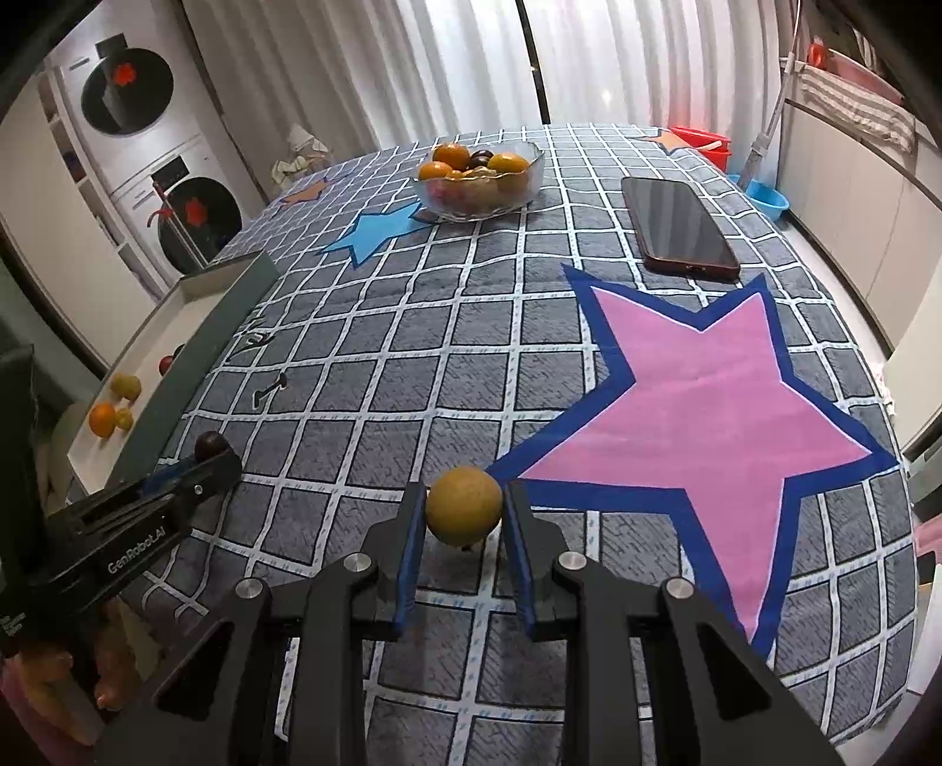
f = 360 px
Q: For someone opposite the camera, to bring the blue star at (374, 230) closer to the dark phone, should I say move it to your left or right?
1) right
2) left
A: 2
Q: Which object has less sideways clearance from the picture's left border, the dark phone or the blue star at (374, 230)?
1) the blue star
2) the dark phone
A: 1
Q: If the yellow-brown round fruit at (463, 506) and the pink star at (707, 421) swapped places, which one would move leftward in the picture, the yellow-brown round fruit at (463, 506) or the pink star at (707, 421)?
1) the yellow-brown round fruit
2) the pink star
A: 2
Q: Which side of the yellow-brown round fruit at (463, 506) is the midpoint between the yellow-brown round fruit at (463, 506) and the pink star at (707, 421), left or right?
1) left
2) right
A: 2
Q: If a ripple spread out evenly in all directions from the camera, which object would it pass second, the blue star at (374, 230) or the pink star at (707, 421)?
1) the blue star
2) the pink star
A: 1
